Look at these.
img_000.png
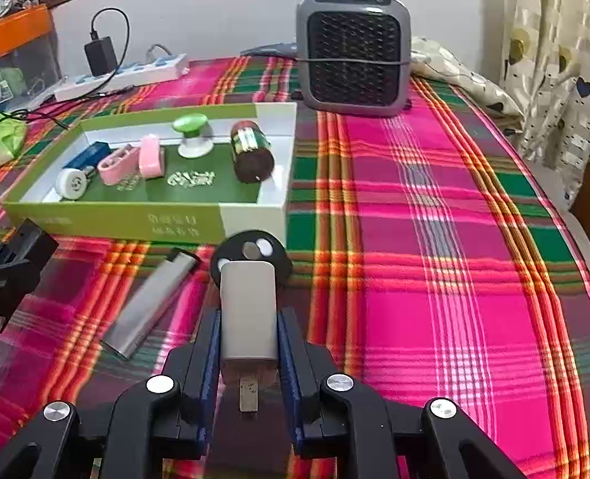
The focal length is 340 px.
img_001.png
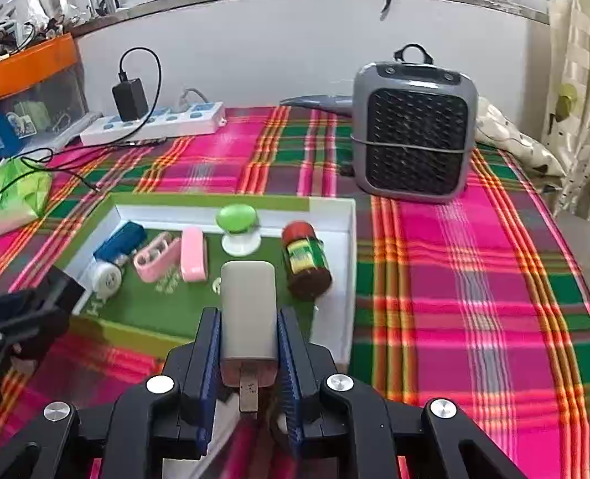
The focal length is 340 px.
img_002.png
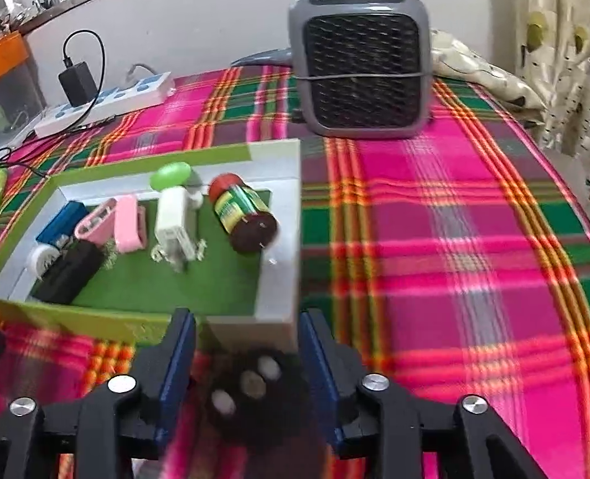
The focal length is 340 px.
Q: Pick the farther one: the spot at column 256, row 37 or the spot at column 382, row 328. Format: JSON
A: {"estimate": "spot at column 256, row 37"}
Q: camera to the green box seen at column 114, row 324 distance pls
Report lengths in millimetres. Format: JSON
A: {"estimate_mm": 159}
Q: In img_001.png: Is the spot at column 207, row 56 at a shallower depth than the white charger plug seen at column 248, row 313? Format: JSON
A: {"estimate": false}
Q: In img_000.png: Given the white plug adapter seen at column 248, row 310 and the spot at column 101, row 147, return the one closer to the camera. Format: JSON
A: {"estimate": "white plug adapter seen at column 248, row 310"}
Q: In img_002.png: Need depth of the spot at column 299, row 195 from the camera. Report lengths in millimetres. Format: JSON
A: {"estimate_mm": 248}
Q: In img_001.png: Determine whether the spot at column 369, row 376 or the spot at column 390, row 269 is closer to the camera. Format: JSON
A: {"estimate": "spot at column 369, row 376"}
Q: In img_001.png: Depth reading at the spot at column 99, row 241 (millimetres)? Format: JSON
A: {"estimate_mm": 295}
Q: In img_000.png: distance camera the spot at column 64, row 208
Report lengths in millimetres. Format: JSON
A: {"estimate_mm": 204}
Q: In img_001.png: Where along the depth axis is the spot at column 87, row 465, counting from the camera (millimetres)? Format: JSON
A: {"estimate_mm": 57}
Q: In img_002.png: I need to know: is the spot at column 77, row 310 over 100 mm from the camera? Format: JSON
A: {"estimate": true}
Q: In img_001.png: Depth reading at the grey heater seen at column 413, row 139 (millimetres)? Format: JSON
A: {"estimate_mm": 282}
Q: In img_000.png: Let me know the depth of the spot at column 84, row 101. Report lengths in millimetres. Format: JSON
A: {"estimate_mm": 459}
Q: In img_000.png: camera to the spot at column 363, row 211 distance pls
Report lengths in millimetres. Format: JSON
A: {"estimate_mm": 240}
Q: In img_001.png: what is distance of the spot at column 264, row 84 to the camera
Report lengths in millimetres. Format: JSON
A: {"estimate_mm": 642}
